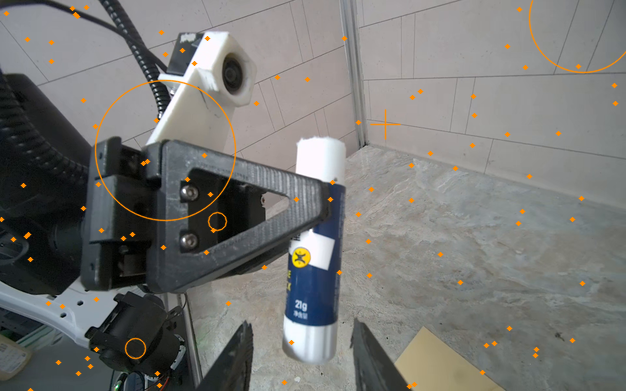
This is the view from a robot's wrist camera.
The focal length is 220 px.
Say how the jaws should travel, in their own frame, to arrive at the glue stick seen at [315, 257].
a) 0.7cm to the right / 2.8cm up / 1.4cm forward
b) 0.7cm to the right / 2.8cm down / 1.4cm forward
a
